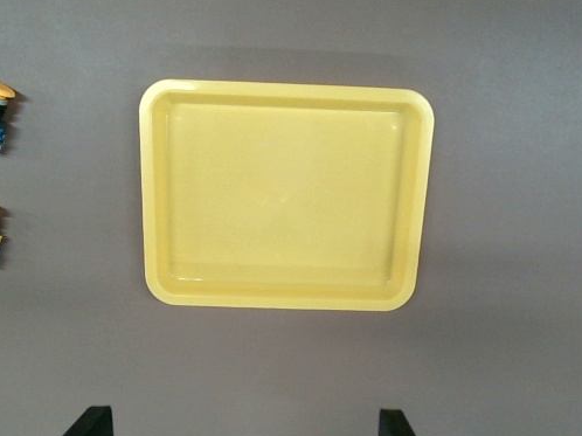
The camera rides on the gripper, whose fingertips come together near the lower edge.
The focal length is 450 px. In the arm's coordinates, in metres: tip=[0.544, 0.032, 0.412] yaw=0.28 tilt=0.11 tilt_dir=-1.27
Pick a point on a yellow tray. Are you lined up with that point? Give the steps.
Yellow tray: at (284, 189)
Spot straight below the gripper: (268, 229)
Offset right in the image ~ 0.021 m
Offset up in the image ~ 0.048 m
Image right, in the arm's axes = (cos(yaw), sin(yaw)) = (cos(0.28), sin(0.28)) = (0.961, 0.276)
Image up, in the arm's axes = (-sin(yaw), cos(yaw)) = (-0.276, 0.961)
Move = offset right * image right + offset up * image up = 0.021 * (0.961, 0.276) + 0.048 * (-0.276, 0.961) = (0.007, 0.052) m
New position = tip + move = (0.544, 0.032) + (0.007, 0.052) = (0.551, 0.084) m
Length of the move = sqrt(0.007**2 + 0.052**2) = 0.052 m
Lined up (within 0.02 m)? 0.052 >= 0.02, so no
